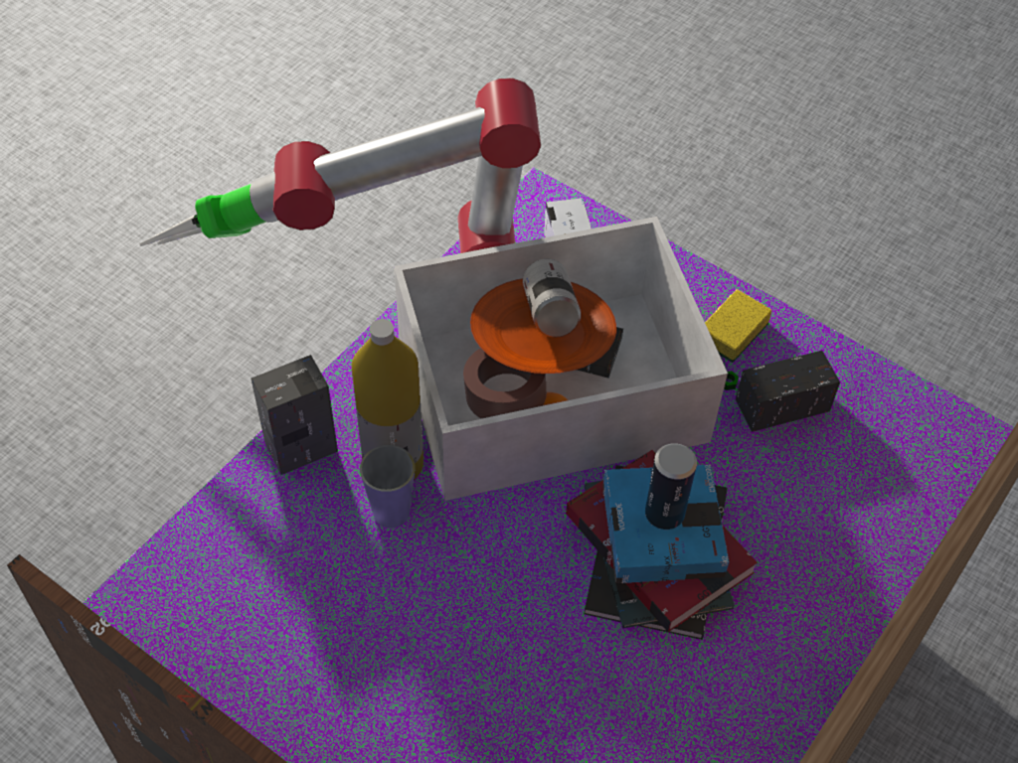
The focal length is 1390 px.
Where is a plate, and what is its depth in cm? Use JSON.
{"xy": [527, 345], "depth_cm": 198.7}
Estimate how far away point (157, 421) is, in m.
2.881
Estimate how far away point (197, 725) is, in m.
1.633
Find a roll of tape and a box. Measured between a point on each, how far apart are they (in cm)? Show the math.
Roll of tape: at (499, 401), depth: about 192.5 cm
Box: at (295, 413), depth: about 190.0 cm
Offset across the image: about 27.8 cm
Depth offset = 192.5 - 190.0 = 2.5 cm
Distance = sqrt(offset across the image^2 + depth offset^2) = sqrt(27.8^2 + 2.5^2) = 27.9 cm
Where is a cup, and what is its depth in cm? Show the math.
Location: (389, 475)
Edge pixels: (387, 445), (387, 527)
Apparent size = 527 - 445 = 82 px
Actual size: about 11.8 cm
Distance from the camera = focal length * actual size / apparent size = 1390 * 11.8 / 82 = 200.0 cm
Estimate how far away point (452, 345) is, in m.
2.136
